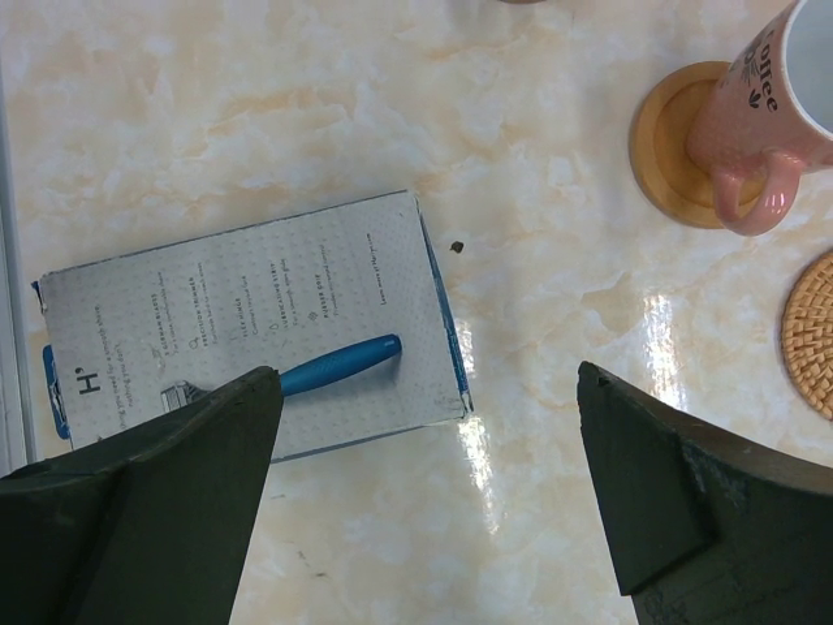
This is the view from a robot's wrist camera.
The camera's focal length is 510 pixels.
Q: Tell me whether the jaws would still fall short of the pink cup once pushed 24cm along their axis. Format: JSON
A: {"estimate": false}
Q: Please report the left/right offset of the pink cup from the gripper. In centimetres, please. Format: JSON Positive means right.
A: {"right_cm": 13.3}
